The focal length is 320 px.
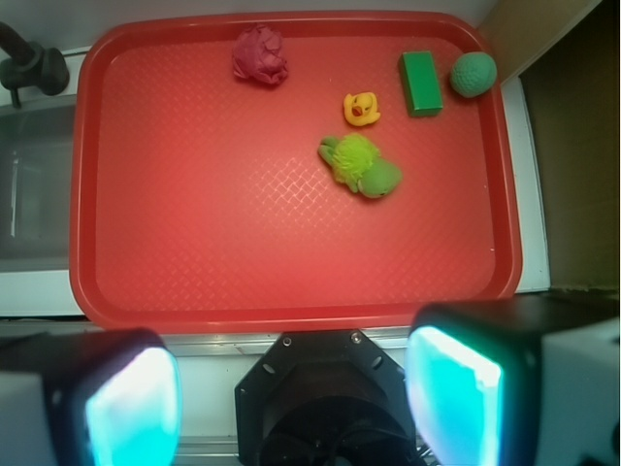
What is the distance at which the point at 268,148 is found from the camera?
0.308m

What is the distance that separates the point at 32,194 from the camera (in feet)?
1.030

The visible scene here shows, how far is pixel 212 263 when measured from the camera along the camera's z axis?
0.971ft

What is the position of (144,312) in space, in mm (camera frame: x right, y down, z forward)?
(-139, 69, 291)

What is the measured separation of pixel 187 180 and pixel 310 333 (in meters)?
0.181

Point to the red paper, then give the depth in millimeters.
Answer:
(260, 54), 297 millimeters

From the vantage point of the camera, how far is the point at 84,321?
0.994 ft

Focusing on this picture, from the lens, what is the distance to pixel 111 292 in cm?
29.2

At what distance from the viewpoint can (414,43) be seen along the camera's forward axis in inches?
12.67

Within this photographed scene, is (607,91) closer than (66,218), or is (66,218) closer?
(607,91)

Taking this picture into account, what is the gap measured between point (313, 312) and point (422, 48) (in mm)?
291

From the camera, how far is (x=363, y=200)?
303 mm

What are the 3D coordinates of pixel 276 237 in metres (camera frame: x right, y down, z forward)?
(-0.018, 0.000, 0.299)

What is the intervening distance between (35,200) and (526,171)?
20.22 inches

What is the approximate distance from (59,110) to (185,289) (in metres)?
0.240

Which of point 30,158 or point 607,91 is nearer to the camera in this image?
point 607,91

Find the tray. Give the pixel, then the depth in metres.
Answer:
(195, 244), 0.298 metres

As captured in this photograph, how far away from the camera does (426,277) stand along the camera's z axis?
29.7cm
